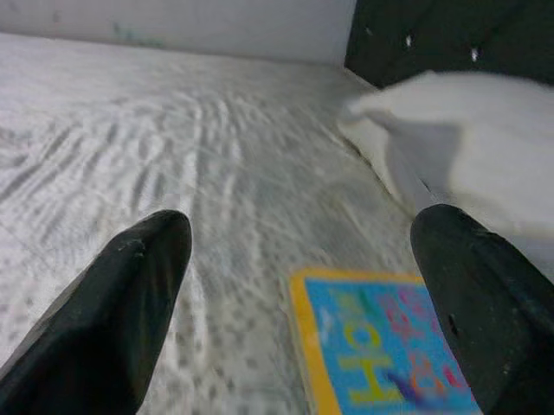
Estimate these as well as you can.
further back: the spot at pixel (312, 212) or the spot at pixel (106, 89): spot at pixel (106, 89)
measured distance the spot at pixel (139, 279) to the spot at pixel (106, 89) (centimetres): 88.1
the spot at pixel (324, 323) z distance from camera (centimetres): 31.0
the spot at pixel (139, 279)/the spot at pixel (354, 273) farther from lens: spot at pixel (354, 273)
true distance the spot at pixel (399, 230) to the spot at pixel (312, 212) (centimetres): 12.2
